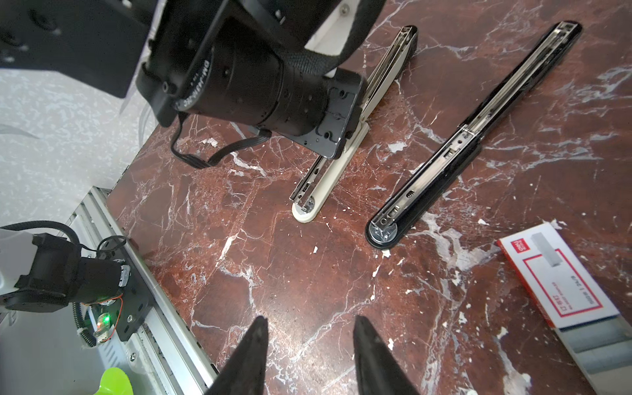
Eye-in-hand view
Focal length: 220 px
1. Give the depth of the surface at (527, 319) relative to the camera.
183 mm.
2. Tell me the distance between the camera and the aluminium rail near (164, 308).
338 mm.
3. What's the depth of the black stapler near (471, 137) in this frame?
226 mm.
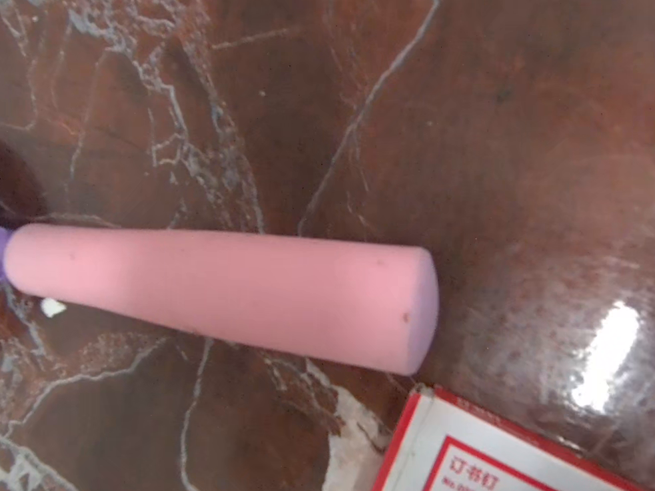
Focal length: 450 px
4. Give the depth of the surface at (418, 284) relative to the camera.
84 mm.
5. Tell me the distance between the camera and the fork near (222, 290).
95 mm.
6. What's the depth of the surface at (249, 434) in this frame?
116 mm.
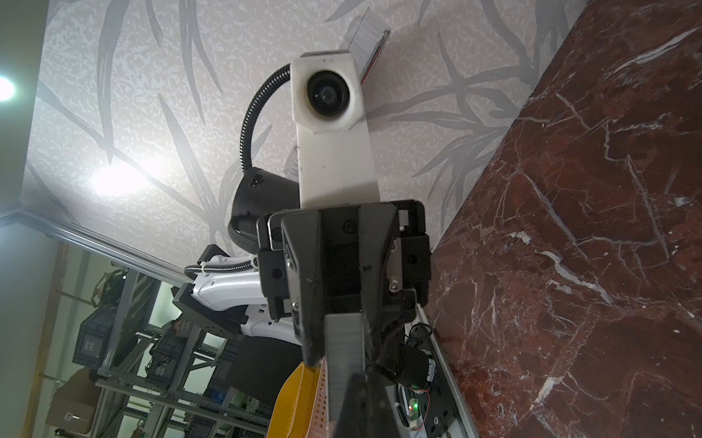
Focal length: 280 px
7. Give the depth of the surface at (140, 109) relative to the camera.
670 mm.
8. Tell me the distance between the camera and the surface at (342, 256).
170 mm.
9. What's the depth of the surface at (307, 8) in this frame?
616 mm.
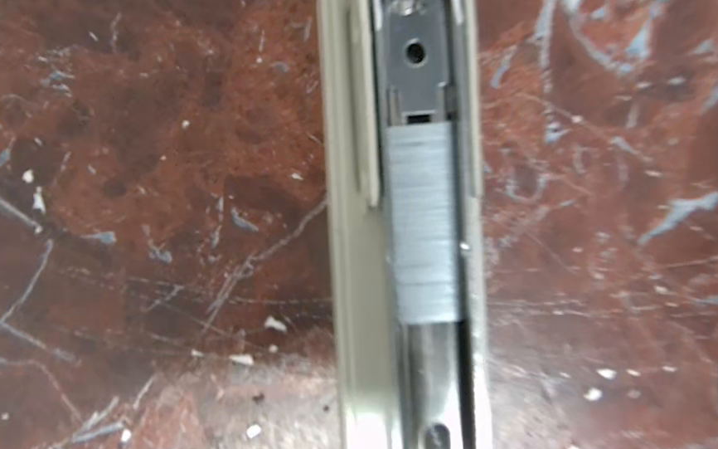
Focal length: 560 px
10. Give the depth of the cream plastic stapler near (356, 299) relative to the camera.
120 mm.
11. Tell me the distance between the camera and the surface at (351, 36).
117 mm.
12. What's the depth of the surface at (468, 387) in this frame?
111 mm.
